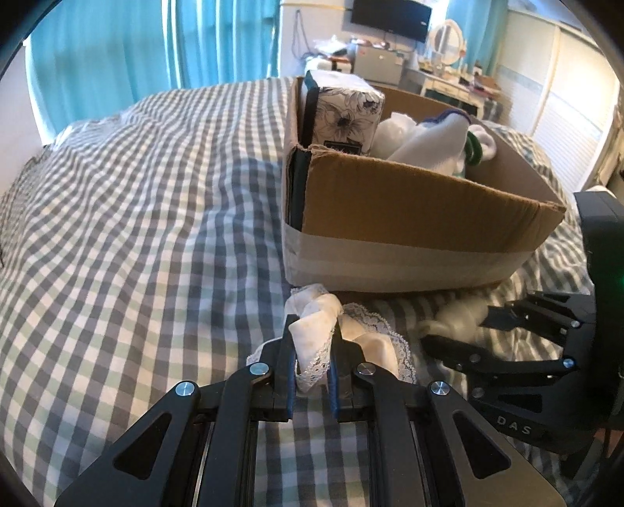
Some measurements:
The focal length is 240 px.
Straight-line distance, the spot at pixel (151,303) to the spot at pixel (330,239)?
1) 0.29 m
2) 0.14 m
2)
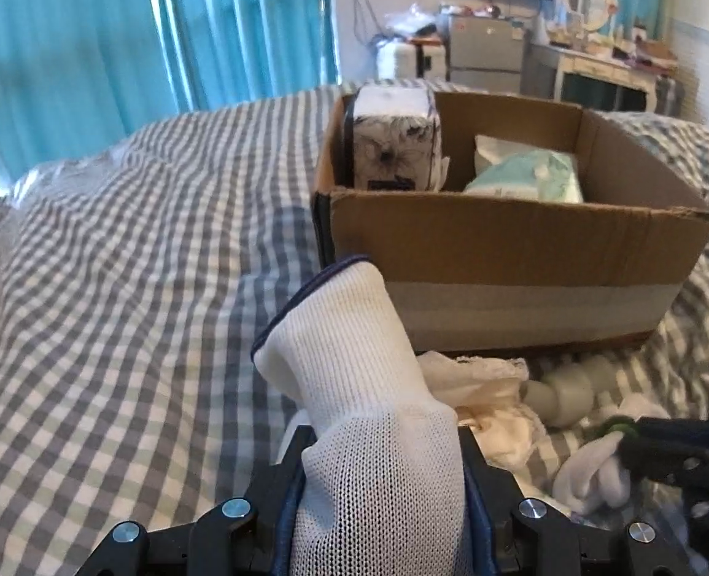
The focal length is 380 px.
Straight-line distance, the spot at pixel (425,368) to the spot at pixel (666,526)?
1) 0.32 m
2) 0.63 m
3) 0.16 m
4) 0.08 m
3)
